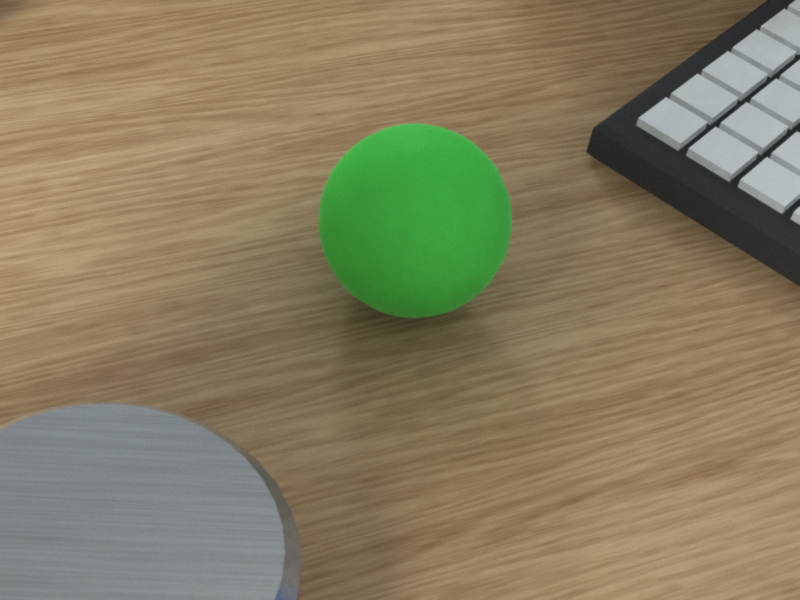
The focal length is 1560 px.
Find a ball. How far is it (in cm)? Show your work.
Pixel: (415, 220)
Endpoints: (415, 124), (415, 317)
Size in the image = 317 - 124 = 193 px
Real size: about 5.1 cm
Depth = focal length * real size / size in the image = 1560 * 5.1 / 193 = 41.2 cm
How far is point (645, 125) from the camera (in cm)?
48.7
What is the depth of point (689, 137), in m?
0.485
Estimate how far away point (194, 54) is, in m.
0.506
